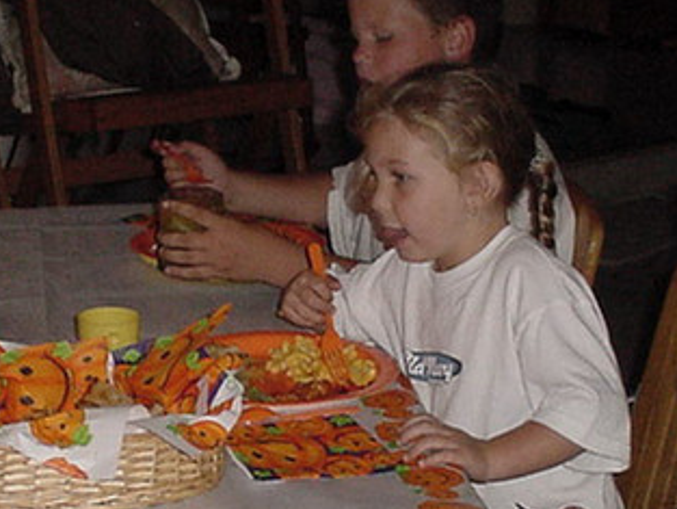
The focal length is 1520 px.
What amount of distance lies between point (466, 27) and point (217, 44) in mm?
2275

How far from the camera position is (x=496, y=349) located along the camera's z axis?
198cm

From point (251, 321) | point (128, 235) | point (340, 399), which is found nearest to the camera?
point (340, 399)

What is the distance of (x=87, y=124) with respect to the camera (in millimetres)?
3606

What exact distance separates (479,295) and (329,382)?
0.76 ft

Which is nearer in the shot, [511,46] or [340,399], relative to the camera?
[340,399]

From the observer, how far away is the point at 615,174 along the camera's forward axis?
6.14 meters

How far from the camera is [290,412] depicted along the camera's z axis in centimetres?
184

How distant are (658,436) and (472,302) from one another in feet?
1.11

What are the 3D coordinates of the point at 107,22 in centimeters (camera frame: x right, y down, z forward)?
(-64, -64, 428)

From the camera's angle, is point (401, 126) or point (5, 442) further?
point (401, 126)

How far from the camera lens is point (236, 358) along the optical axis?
172 cm

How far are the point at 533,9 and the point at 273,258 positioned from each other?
7.16 metres

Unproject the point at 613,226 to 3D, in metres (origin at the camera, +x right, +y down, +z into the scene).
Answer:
(1.03, -0.10, 5.73)

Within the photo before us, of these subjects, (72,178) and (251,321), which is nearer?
(251,321)

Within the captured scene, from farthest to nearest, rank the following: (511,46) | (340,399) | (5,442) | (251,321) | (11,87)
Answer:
(511,46) → (11,87) → (251,321) → (340,399) → (5,442)

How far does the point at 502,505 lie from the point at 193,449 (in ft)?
1.90

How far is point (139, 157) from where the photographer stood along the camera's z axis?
3.62 m

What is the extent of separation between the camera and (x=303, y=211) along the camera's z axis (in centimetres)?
277

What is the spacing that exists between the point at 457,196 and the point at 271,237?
0.46m

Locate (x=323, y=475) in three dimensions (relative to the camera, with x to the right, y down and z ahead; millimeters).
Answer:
(-17, 243, 1658)

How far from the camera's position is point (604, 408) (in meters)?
1.85

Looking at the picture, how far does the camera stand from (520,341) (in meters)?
1.95
